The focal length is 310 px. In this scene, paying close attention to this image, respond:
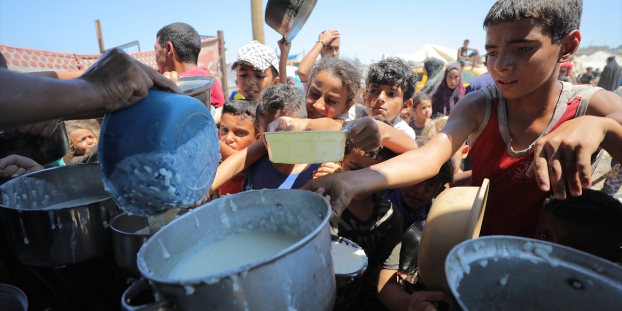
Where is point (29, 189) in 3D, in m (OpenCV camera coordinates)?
(-1.26, 0.15, 1.41)

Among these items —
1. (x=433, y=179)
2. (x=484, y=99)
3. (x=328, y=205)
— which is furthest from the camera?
(x=433, y=179)

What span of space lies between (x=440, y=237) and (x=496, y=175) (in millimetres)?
790

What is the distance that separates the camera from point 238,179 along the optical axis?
8.43 feet

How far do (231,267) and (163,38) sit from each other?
3224 mm

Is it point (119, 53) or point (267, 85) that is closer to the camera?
point (119, 53)

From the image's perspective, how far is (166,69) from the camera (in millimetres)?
3525

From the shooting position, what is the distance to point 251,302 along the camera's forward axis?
0.63 meters

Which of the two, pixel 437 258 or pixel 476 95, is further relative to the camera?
pixel 476 95

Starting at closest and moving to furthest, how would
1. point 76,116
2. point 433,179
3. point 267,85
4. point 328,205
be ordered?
point 328,205 < point 76,116 < point 433,179 < point 267,85

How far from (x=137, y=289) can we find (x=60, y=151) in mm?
1481

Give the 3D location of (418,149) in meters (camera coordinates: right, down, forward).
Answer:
(0.52, -0.03, 1.52)

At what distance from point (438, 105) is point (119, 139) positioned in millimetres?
5969

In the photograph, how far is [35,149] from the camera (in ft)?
5.44

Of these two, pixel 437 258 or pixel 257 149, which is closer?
pixel 437 258

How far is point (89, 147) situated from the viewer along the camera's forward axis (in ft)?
10.8

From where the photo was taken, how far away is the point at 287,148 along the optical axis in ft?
3.69

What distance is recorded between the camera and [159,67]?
11.8 feet

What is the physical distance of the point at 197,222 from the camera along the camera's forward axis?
949 mm

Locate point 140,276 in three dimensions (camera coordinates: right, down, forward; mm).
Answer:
(-589, 419, 1087)

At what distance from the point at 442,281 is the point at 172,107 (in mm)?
1043

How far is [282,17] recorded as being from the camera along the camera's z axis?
2178 mm

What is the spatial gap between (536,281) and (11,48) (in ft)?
27.5
